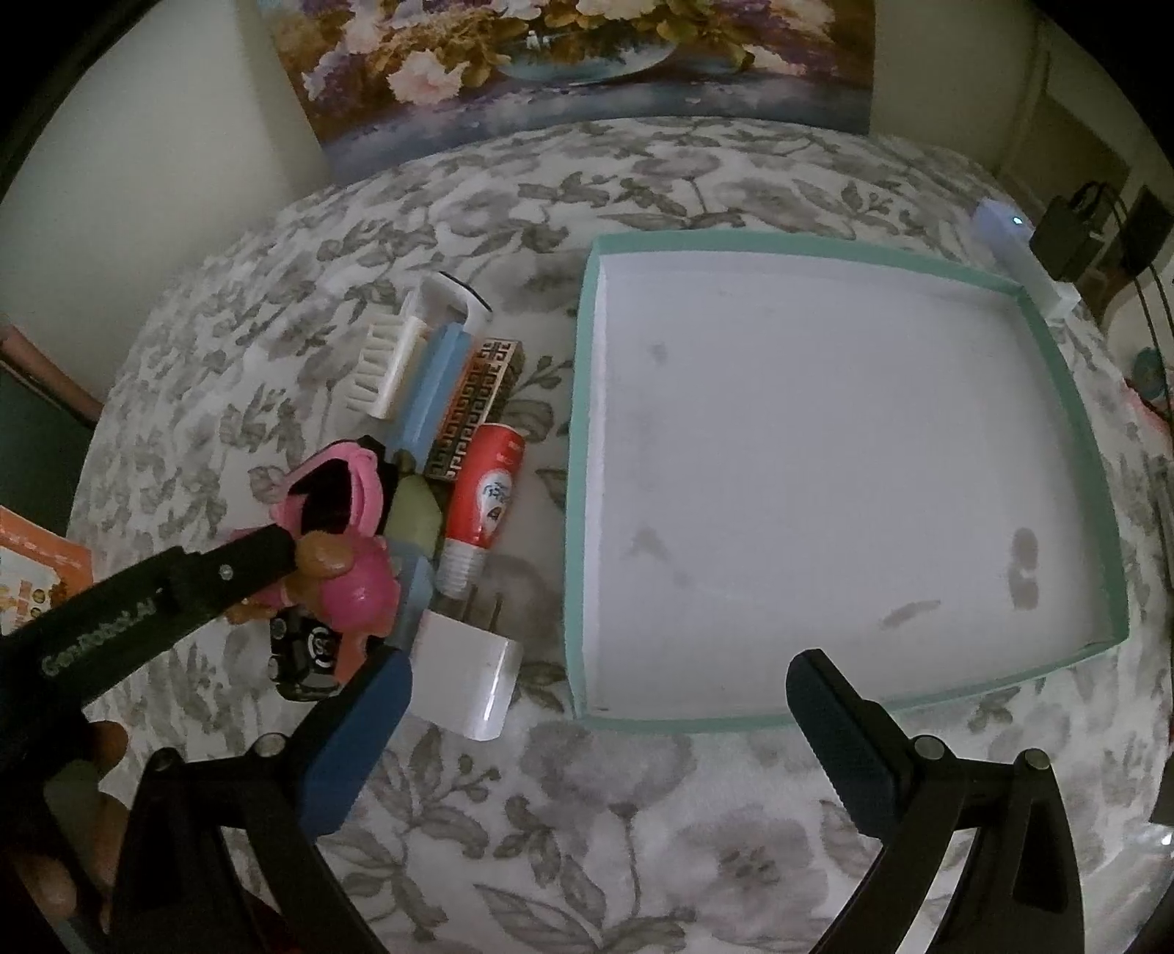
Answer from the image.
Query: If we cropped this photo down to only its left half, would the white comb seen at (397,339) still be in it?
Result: Yes.
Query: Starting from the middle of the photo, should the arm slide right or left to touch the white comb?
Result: Left.
